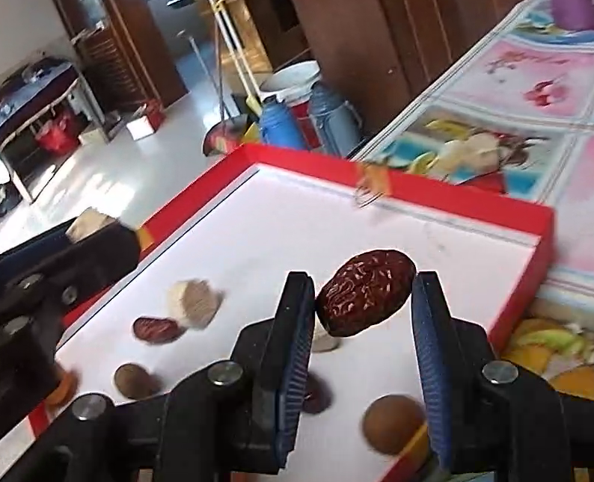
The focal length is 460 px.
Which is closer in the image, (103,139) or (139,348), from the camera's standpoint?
(139,348)

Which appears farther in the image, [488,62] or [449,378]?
[488,62]

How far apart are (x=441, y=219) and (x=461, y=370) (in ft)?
0.612

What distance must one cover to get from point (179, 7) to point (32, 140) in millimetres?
1947

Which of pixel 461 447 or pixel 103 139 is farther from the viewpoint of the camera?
pixel 103 139

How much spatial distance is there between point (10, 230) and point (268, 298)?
11.155 feet

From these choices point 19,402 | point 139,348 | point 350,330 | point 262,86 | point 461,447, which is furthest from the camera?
point 262,86

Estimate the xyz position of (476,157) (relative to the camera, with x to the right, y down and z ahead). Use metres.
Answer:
(0.120, -0.054, 0.289)

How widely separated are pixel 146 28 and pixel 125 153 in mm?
1050

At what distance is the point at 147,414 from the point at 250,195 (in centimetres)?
29.1

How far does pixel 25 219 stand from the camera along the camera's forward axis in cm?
297.0

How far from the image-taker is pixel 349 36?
1.504m

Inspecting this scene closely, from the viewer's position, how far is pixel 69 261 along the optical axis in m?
0.136

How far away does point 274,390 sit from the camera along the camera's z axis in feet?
0.268

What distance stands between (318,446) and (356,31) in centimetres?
152.1

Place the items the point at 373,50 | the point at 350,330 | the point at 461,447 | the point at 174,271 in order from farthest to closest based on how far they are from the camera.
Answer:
the point at 373,50 → the point at 174,271 → the point at 350,330 → the point at 461,447

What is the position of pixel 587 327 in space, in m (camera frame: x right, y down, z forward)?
(0.133, 0.046, 0.183)

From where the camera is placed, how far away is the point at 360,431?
0.584ft

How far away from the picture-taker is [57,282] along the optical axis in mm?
129

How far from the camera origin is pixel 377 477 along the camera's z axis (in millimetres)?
166

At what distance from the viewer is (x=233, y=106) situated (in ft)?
7.925

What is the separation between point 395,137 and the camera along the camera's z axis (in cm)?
35.3

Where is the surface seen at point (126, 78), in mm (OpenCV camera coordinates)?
(-1498, -1321, 3594)
